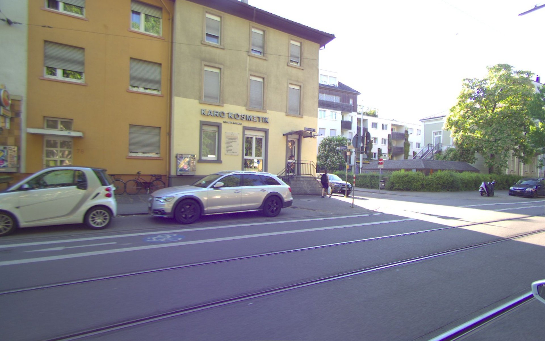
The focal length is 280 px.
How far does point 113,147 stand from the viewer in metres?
13.2

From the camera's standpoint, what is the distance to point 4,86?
36.9ft

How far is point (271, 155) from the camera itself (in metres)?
16.8

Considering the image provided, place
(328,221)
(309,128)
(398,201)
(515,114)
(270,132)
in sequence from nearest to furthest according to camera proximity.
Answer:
(328,221) → (398,201) → (270,132) → (309,128) → (515,114)

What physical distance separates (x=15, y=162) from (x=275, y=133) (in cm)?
1210

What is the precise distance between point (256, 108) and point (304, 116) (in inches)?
136

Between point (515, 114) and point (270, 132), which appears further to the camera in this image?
point (515, 114)

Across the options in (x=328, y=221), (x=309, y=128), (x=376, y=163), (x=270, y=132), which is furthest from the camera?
(x=376, y=163)

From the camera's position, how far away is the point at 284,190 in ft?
32.7

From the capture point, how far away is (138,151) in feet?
45.8

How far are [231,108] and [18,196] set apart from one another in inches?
413

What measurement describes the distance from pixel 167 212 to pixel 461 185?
28.1 metres

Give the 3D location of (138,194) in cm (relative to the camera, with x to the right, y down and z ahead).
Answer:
(-603, 95, 1243)

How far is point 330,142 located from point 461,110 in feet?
50.9

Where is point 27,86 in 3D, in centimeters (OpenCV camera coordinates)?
(-1023, -342, 1157)

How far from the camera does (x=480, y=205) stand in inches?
547

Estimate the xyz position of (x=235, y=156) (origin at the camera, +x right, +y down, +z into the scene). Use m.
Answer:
(-2.16, -0.85, 15.61)

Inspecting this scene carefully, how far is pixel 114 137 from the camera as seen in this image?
1325cm

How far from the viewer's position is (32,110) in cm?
1169

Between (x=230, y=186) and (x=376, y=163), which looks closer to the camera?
(x=230, y=186)

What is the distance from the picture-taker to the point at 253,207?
30.2 ft

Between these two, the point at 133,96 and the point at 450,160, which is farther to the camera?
the point at 450,160

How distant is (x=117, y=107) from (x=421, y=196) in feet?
61.8
